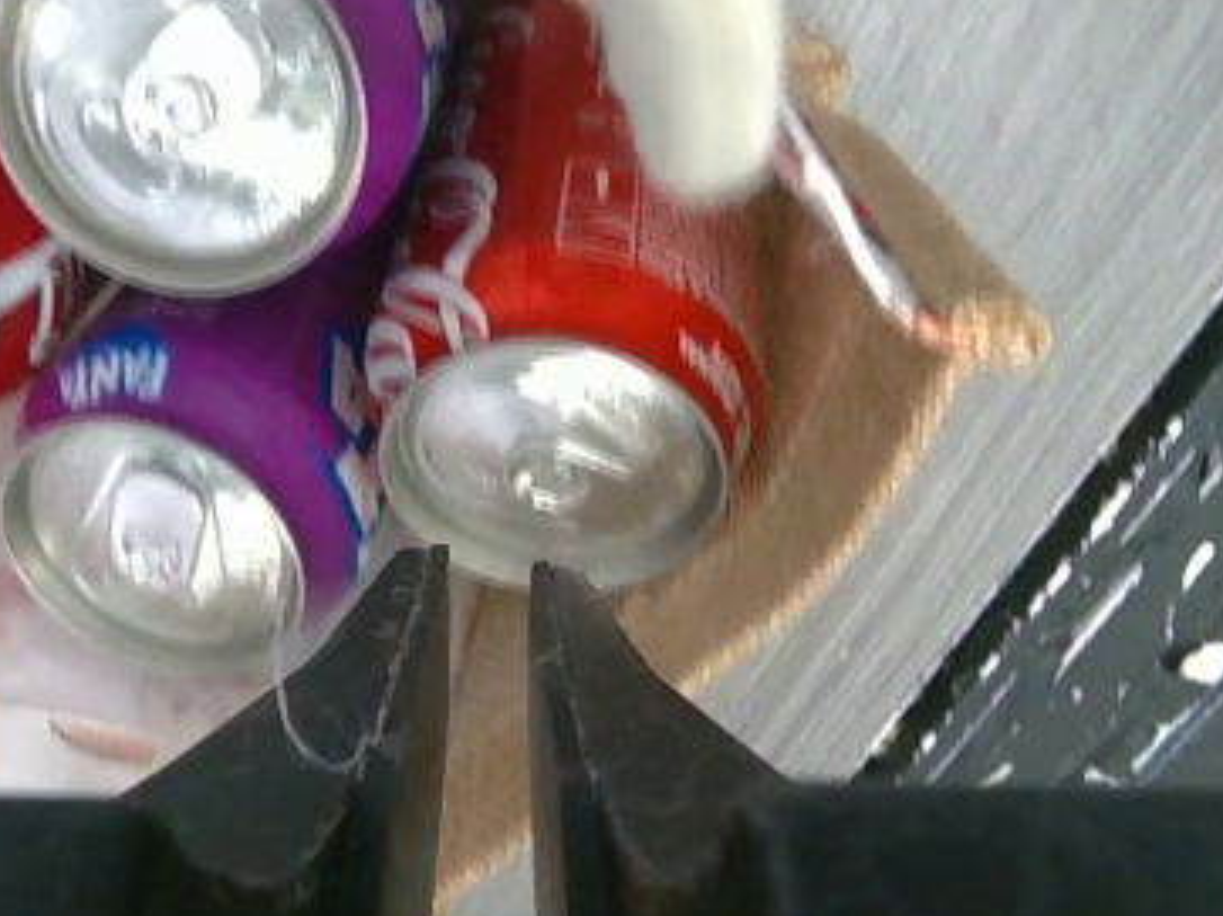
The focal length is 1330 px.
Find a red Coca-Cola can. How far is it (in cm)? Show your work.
Position in the image: (565, 380)
Edges: (399, 244), (757, 355)
Apparent size = sqrt((757 - 399)^2 + (355 - 244)^2) = 375 px
Actual size: about 5.8 cm
Distance from the camera = focal length * actual size / apparent size = 1330 * 5.8 / 375 = 20.6 cm
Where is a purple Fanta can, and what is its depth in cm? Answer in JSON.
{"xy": [214, 52], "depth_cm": 18.2}
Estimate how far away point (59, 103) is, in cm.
18.9
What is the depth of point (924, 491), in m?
0.34
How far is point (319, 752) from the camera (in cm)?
8.9
